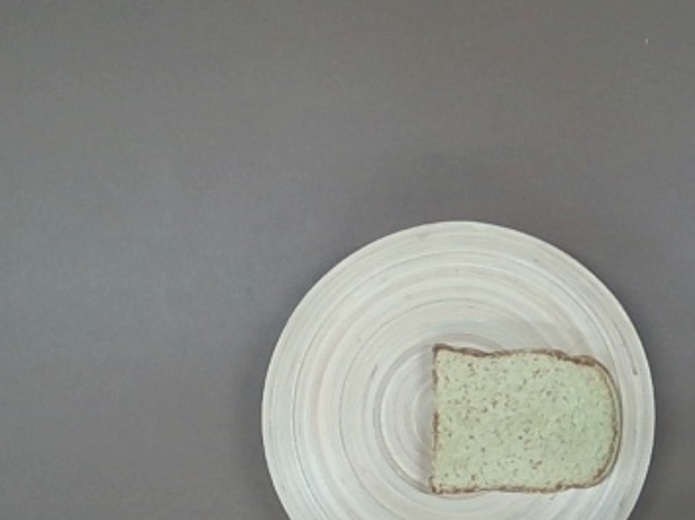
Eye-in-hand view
Q1. distance between the bread near (523, 418) and the plate near (374, 444)? Report lengths in cm. Leave out the unit.
A1. 12.2

Q2. i wonder if the bread is wider than 9 cm
A2. yes

Q3. Give me the depth of the bread. Report lengths in cm. Leave out the unit.
A3. 58.5

